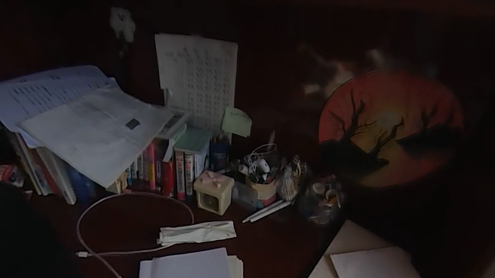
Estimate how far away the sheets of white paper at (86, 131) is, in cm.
66.1
